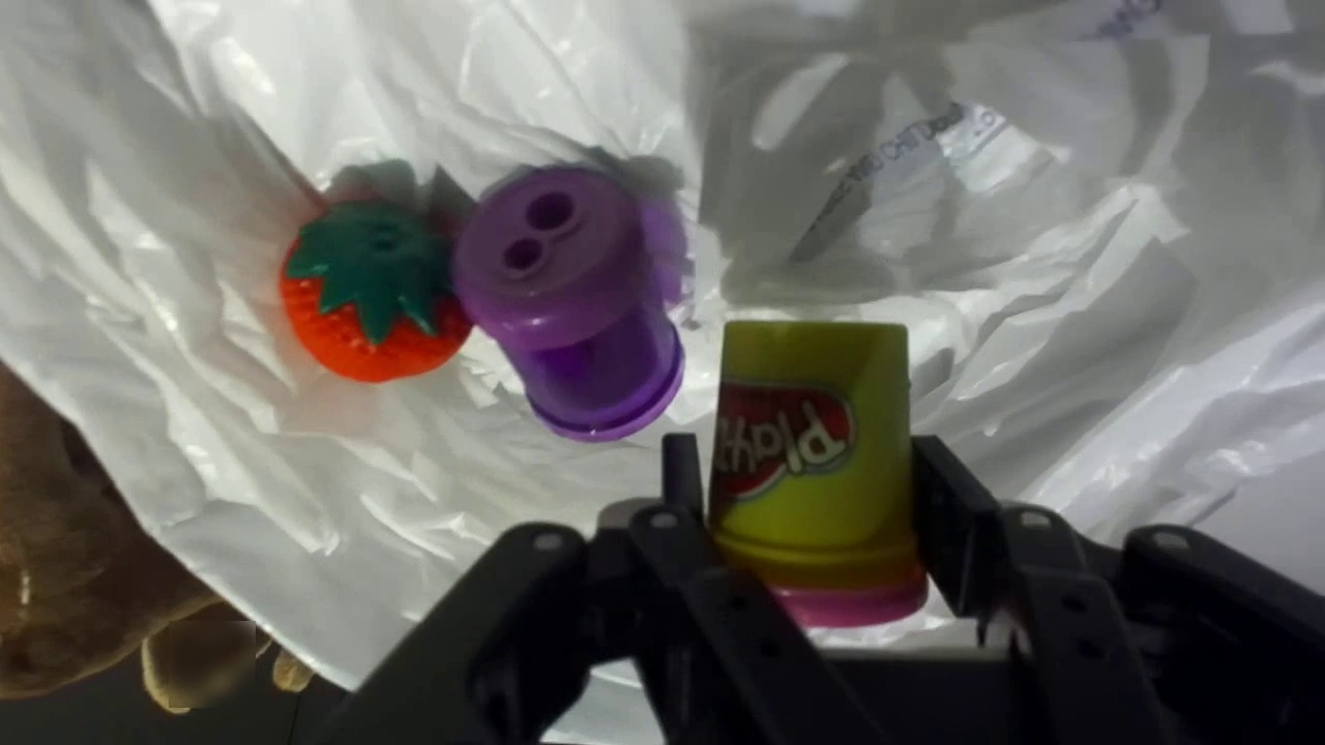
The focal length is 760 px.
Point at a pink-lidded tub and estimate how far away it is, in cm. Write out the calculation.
Pixel: (814, 471)
Endpoints: (799, 322), (823, 627)
Span in pixels = sqrt((823 - 799)^2 + (627 - 322)^2) = 306 px
Actual span ≈ 5.5 cm
Depth = focal length * actual span / span in pixels = 760 * 5.5 / 306 = 13.7 cm
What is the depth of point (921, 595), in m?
0.138
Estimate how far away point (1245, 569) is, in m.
0.111
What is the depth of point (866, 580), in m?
0.132
